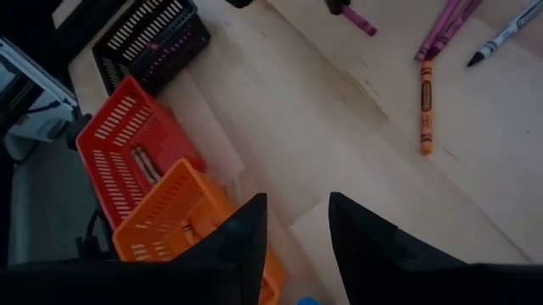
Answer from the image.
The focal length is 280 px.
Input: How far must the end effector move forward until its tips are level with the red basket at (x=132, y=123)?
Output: 26.2 centimetres.
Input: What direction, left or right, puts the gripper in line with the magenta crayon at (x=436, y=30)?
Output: Right.
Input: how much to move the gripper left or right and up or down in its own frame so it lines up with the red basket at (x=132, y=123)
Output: Left: 19.8 centimetres, down: 3.5 centimetres.
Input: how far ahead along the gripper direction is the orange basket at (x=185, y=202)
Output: 16.4 centimetres.
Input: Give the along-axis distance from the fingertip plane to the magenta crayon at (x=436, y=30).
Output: 17.5 centimetres.
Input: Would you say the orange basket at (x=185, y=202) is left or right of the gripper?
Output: Left.
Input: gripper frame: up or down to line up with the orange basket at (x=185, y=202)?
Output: Down.
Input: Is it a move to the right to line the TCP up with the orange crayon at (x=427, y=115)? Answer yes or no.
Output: Yes.
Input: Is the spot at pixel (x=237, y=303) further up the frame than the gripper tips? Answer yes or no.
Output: No.
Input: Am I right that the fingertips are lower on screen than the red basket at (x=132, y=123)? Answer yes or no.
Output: Yes.
